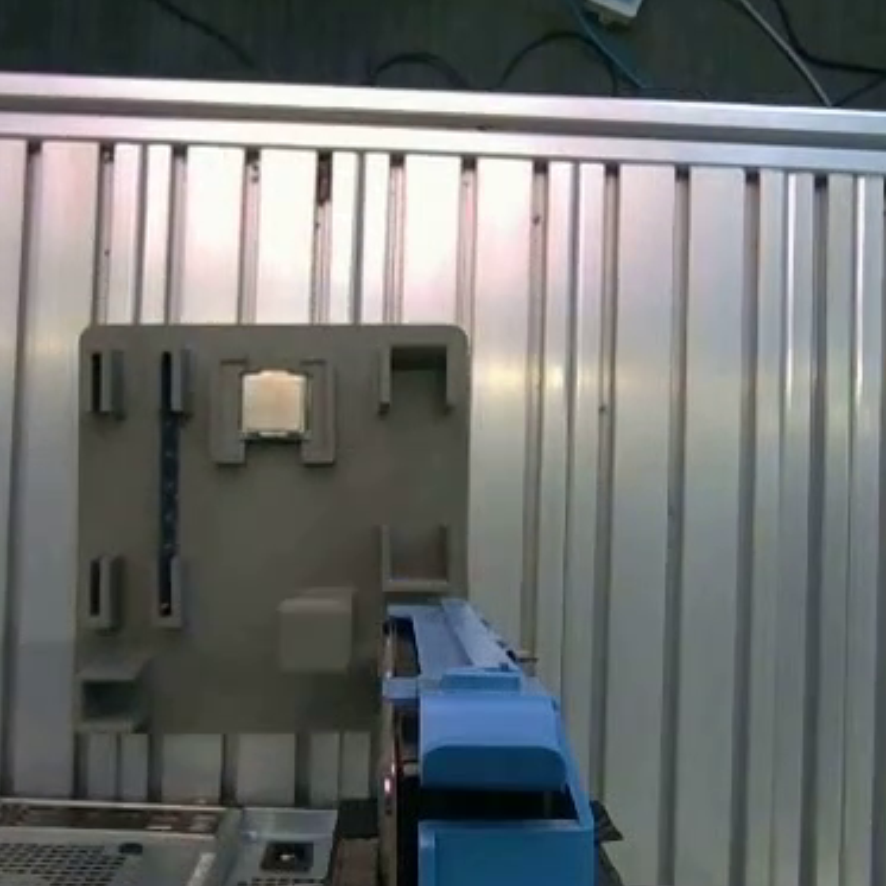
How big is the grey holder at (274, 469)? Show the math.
True span ≈ 21.6 cm
Opposite edges: (273, 326), (273, 730)
Span in the image = 730 - 326 = 404 px
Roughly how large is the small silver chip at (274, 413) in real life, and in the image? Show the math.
True span ≈ 3.5 cm
Opposite edges: (274, 371), (274, 438)
Span in the image = 438 - 371 = 67 px
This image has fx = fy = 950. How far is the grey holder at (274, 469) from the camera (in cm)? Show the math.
Distance from the camera = focal length × true span / span in the image = 950 × 21.6 / 404 = 50.8 cm
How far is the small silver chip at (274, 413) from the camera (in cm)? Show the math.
Distance from the camera = focal length × true span / span in the image = 950 × 3.5 / 67 = 49.6 cm
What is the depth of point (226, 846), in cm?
44.8
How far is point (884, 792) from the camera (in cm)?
51.6
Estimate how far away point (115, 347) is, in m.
0.49
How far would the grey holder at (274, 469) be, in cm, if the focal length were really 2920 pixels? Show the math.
Distance from the camera = focal length × true span / span in the image = 2920 × 21.6 / 404 = 156.1 cm
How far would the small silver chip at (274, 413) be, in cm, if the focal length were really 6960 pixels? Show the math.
Distance from the camera = focal length × true span / span in the image = 6960 × 3.5 / 67 = 363.6 cm
